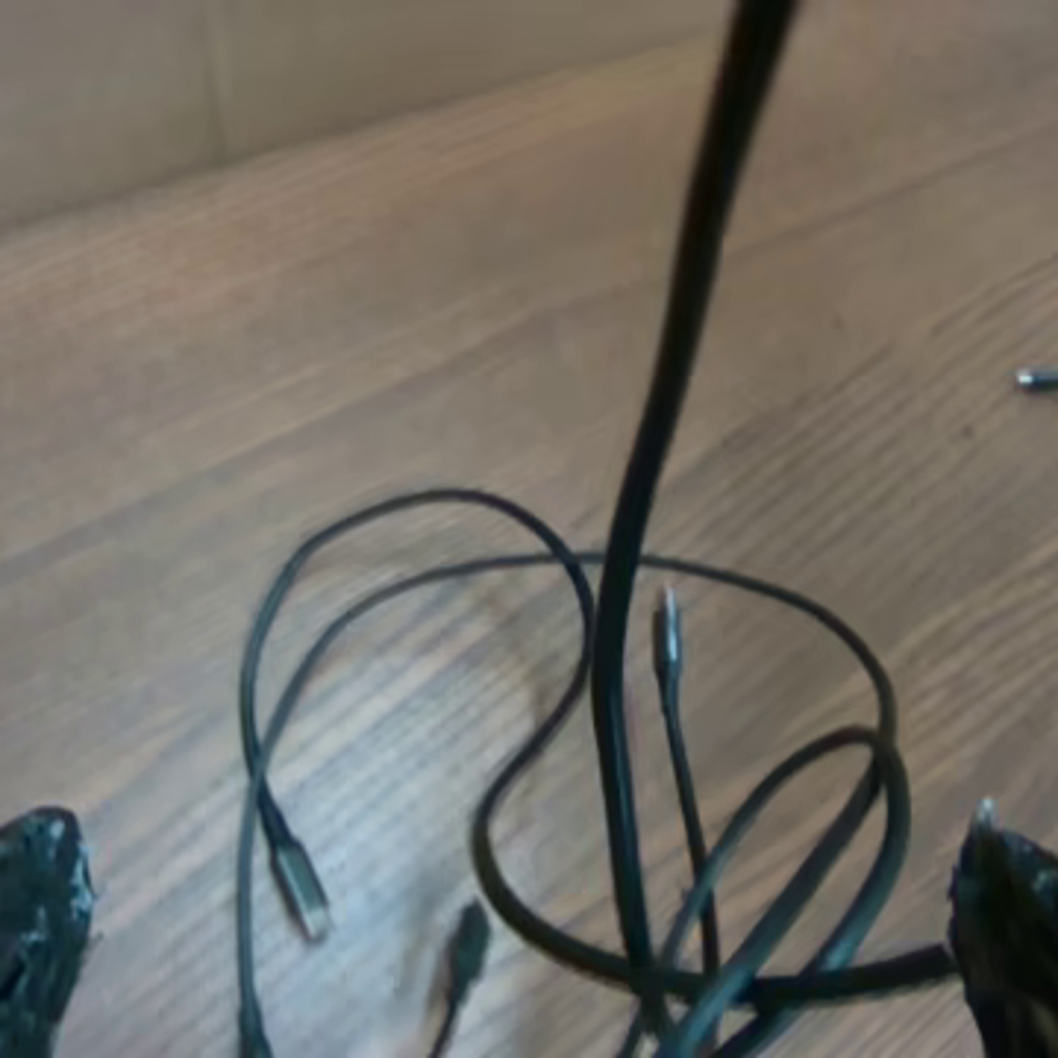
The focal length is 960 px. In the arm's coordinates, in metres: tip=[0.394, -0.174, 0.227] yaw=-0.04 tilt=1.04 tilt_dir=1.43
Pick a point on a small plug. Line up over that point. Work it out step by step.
Small plug: pixel (295, 880)
Spot straight below the gripper: (401, 1052)
Gap right in the picture ≈ -0.038 m
Gap up in the picture ≈ 0.049 m
Picture right, in the arm's axes = (cos(yaw), sin(yaw)) = (cos(-0.04), sin(-0.04)) = (0.999, -0.040)
Picture up, in the arm's axes = (-sin(yaw), cos(yaw)) = (0.040, 0.999)
Move = gap right · picture right + gap up · picture up = -0.038 · (0.999, -0.040) + 0.049 · (0.040, 0.999) = (-0.036, 0.050) m
Target = tip + move = (0.394, -0.174) + (-0.036, 0.050) = (0.358, -0.124) m
Length of the move = √((-0.036)² + 0.050²) = 0.062 m
Already lined up (within 0.02 m)? 0.062 ≥ 0.02, so no
